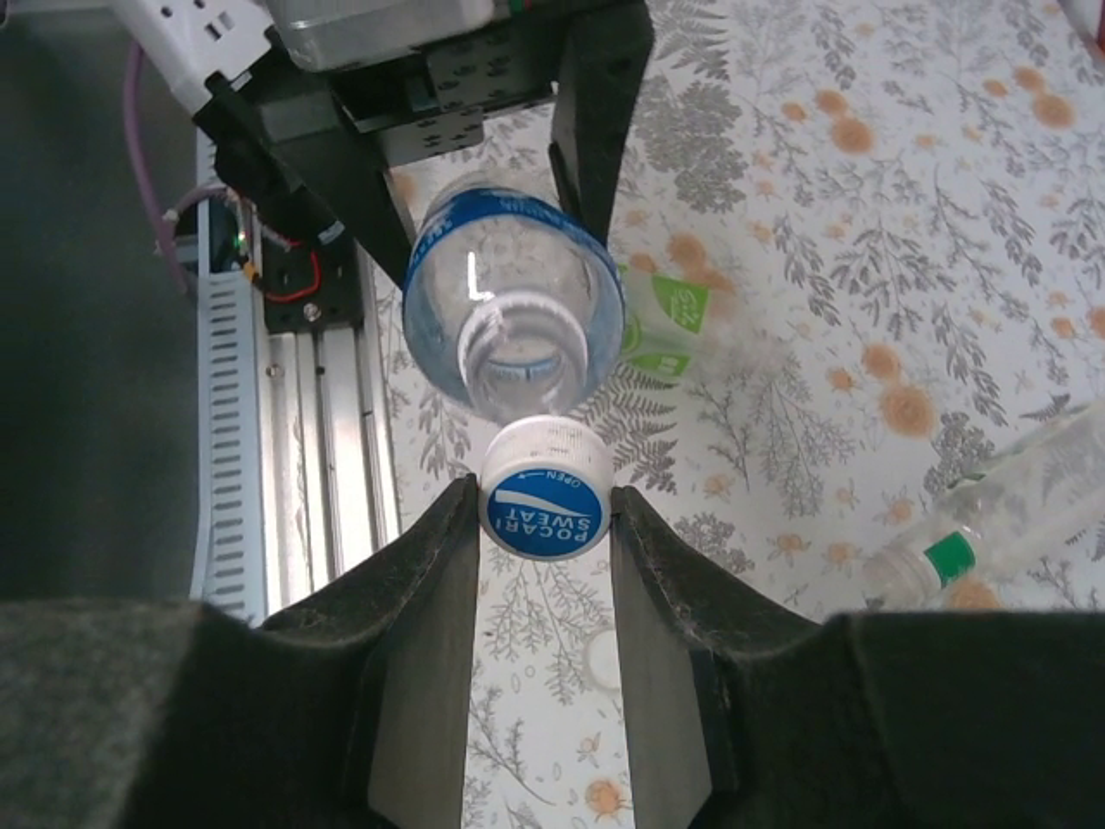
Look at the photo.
Query: to bring the white cap at pixel 546,475 to the green label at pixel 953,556, closer to camera or farther from camera?
A. farther
B. closer
Result: A. farther
Query: State whether the white cap at pixel 546,475 lies to the right or left of the green label as seen in the image.
A. right
B. left
Result: B. left
Query: Does the width of the white cap at pixel 546,475 fall short of 16 mm?
A. No
B. Yes
Result: A. No
